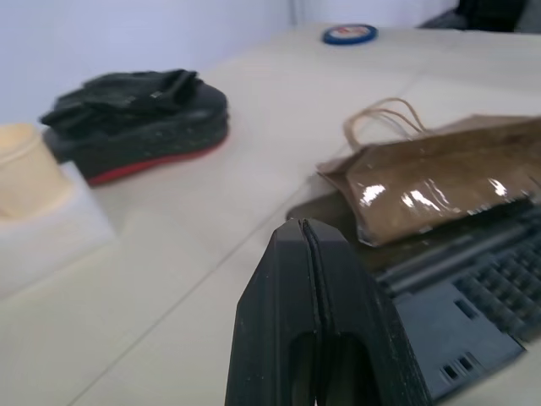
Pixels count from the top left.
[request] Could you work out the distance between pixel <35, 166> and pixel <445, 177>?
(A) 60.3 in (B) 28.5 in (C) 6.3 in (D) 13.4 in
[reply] (D)
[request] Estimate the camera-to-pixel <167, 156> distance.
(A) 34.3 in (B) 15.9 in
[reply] (B)
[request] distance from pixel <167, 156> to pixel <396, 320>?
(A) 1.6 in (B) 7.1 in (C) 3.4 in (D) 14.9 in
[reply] (D)
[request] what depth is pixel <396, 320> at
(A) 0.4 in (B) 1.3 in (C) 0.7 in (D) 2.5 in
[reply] (D)
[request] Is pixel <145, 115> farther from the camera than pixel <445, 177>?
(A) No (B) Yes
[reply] (B)
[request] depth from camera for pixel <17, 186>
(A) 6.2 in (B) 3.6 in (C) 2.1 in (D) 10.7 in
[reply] (D)
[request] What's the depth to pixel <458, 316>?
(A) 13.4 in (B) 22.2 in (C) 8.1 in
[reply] (C)
